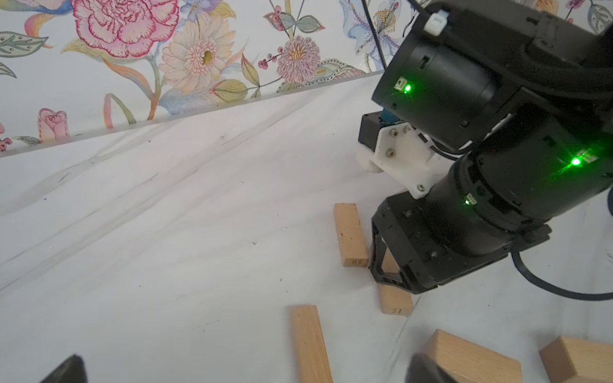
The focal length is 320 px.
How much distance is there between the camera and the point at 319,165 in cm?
47.2

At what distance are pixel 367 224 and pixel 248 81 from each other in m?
0.357

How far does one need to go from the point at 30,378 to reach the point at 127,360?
0.084 meters

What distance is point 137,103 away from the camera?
1.732ft

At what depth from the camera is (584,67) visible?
0.167m

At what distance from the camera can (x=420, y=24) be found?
0.609 feet

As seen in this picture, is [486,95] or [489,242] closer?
[486,95]

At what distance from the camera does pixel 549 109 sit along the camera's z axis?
0.180 metres

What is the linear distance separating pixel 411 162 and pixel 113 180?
37.5cm

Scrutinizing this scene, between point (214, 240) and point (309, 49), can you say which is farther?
point (309, 49)

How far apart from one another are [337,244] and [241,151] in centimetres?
20.0

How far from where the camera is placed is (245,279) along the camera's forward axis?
337 mm

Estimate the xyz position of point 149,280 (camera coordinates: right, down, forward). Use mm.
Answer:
(-168, 88, 323)

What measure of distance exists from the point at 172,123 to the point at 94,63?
0.147 meters

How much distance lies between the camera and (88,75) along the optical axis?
466mm

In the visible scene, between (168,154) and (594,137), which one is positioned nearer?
(594,137)

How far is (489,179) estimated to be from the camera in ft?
0.709

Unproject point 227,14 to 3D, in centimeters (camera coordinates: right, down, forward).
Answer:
(-13.3, -27.5, 52.4)

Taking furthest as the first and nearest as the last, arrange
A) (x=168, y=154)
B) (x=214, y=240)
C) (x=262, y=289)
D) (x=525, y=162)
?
(x=168, y=154)
(x=214, y=240)
(x=262, y=289)
(x=525, y=162)

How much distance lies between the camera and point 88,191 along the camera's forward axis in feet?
1.307

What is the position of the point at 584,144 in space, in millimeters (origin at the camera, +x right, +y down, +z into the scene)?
(125, -21, 176)

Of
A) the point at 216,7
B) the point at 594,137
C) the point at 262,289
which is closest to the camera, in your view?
the point at 594,137

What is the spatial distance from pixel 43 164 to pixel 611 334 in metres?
0.681
